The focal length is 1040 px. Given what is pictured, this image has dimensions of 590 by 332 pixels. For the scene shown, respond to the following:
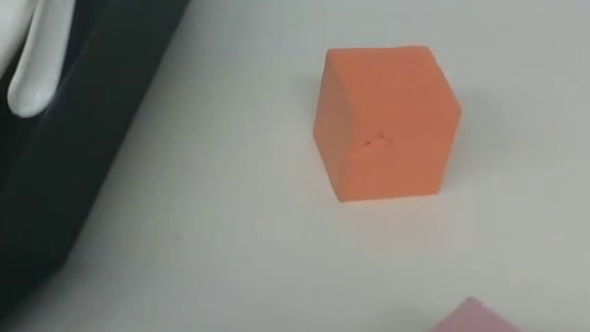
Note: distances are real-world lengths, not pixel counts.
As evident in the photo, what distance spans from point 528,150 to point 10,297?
7.32 inches

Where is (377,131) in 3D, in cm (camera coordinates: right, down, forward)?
(2.5, -1.1, 32.1)

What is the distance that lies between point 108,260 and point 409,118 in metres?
0.10

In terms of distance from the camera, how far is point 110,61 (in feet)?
1.08

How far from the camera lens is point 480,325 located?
265 mm

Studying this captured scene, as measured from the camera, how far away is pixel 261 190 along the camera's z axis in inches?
13.35

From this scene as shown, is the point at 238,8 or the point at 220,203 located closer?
the point at 220,203

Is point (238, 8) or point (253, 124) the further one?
point (238, 8)

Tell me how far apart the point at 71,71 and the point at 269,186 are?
0.243 feet

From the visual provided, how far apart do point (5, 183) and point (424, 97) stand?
0.13 m

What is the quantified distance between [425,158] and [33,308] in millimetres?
130

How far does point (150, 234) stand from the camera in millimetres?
321

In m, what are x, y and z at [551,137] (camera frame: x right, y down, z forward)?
(0.088, -0.010, 0.368)

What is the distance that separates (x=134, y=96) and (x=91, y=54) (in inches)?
0.83

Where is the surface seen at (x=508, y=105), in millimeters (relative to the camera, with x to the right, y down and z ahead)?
(76, -22, 380)

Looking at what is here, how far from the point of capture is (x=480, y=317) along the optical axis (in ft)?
0.88

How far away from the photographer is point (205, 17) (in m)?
0.41

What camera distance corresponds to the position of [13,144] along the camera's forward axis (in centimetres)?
33.1

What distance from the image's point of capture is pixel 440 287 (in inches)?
12.26

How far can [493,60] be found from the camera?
0.40 meters
